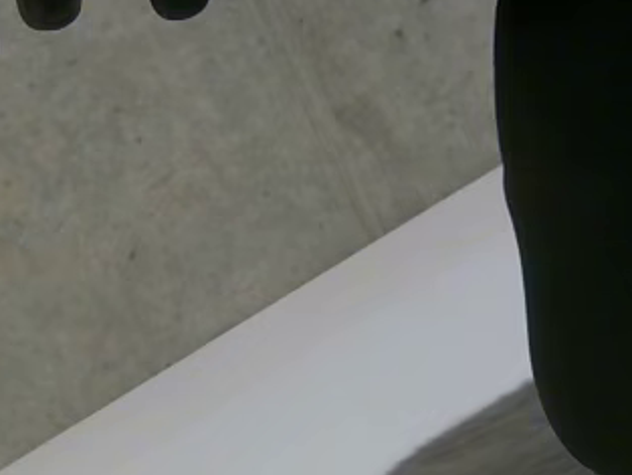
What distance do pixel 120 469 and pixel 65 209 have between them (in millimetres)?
241

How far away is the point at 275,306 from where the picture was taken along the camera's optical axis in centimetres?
69.7

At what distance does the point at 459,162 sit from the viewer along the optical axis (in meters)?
0.775

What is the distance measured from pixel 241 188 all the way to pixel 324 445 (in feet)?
1.113

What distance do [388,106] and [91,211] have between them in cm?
28.4

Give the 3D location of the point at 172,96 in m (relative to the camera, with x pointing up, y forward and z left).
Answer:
(0.119, 0.674, 0.122)

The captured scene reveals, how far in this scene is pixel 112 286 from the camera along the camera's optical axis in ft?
2.162

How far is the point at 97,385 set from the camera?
0.656 metres

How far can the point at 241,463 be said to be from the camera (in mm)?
425

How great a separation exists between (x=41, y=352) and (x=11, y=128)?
186 mm

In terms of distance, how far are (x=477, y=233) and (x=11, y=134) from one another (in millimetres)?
375

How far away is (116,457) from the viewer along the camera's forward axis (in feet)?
1.733

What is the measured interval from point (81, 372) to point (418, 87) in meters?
0.397

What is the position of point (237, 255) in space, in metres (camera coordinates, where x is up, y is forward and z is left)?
(-0.017, 0.699, 0.070)

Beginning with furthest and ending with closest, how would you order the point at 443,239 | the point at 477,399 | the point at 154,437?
the point at 443,239
the point at 154,437
the point at 477,399

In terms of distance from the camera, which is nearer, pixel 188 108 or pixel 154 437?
pixel 154 437

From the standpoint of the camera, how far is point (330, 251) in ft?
2.398

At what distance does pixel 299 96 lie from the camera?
716 mm

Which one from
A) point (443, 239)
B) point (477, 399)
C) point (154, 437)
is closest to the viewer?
point (477, 399)

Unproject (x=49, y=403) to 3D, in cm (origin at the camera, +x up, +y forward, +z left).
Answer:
(-14.0, 64.2, 22.6)

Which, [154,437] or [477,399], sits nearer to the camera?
[477,399]

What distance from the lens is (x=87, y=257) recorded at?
2.135ft
